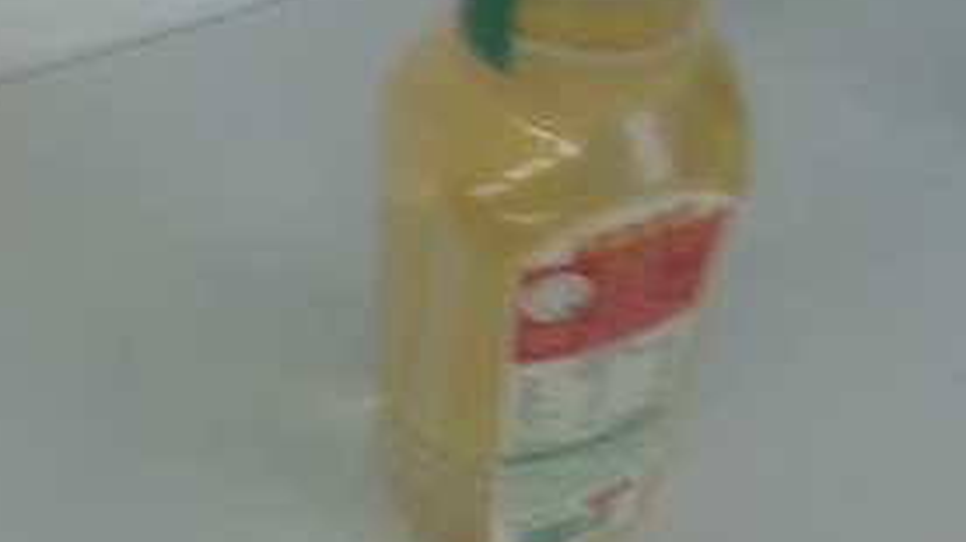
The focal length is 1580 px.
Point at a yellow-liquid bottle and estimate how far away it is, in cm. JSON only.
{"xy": [568, 138], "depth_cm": 26.6}
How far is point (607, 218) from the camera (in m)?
0.272
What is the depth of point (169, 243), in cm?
48.6
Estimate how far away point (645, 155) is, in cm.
26.7
